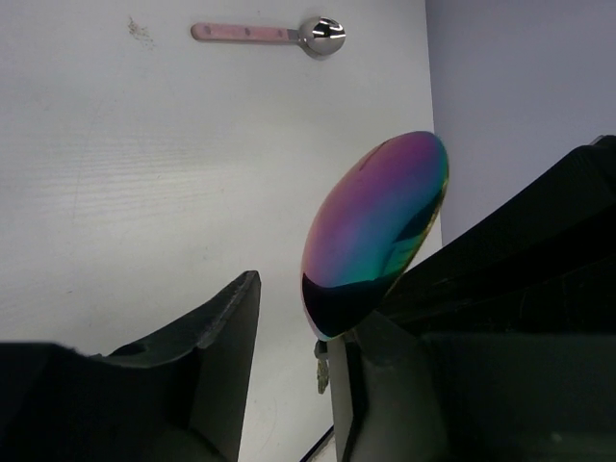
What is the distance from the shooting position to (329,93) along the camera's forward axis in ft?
1.513

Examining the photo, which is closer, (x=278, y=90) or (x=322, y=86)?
(x=278, y=90)

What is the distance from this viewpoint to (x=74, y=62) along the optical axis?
23.6cm

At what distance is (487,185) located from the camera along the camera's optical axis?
0.757m

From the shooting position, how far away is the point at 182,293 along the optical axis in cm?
30.1

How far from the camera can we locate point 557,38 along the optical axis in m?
0.636

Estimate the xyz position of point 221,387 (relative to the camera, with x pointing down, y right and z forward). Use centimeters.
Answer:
(3.8, -2.1, 9.4)

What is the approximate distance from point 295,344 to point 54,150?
29.3 cm

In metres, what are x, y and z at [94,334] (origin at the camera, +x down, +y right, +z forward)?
(0.065, -0.140, 0.249)

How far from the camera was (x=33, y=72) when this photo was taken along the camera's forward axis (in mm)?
219

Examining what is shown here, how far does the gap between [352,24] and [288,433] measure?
1.690ft

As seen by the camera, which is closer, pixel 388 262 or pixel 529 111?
pixel 388 262

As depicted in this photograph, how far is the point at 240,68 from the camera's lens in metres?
0.346

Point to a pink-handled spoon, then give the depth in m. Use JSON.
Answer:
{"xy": [269, 32], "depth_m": 0.370}

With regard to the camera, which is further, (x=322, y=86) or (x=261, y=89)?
(x=322, y=86)

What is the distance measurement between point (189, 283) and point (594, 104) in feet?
2.351

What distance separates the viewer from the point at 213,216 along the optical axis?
325mm

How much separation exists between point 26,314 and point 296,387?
11.09 inches
